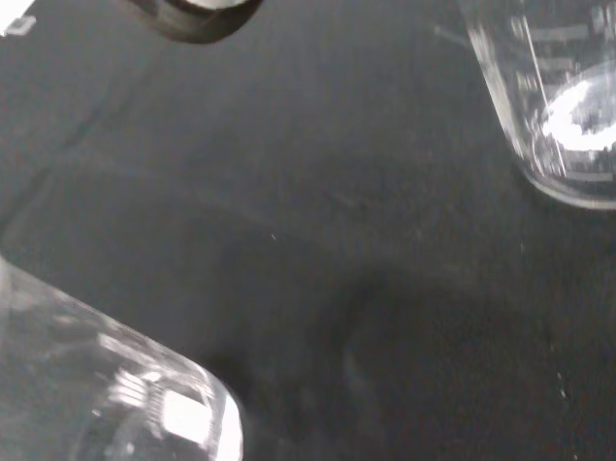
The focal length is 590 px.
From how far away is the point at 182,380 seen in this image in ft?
0.632

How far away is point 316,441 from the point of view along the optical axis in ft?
0.618

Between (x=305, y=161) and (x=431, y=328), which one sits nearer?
(x=431, y=328)

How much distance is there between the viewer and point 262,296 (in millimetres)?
231

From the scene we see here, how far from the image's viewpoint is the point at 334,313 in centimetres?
21.0

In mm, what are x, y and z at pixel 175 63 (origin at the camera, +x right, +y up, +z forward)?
(-81, 102, 363)

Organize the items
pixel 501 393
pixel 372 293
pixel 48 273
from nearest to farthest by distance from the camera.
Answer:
pixel 501 393 → pixel 372 293 → pixel 48 273

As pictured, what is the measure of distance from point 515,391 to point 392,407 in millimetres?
37

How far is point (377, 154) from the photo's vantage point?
24.0 cm

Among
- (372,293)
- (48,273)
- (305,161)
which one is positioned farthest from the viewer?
(48,273)

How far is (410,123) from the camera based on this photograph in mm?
240

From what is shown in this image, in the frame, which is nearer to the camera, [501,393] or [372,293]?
[501,393]

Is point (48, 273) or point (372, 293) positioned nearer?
point (372, 293)

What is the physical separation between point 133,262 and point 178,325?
52 mm

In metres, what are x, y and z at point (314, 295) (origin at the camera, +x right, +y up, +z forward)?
(0.003, -0.024, 0.218)

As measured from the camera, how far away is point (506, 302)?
0.182 m

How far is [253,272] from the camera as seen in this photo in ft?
0.786

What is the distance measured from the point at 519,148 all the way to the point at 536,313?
61 mm

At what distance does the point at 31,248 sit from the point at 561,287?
274 mm

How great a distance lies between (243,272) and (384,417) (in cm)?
8.8

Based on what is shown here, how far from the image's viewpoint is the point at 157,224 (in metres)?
0.287

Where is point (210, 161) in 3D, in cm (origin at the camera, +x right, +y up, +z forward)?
(-4.8, 3.4, 29.2)

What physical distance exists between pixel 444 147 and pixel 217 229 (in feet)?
0.343
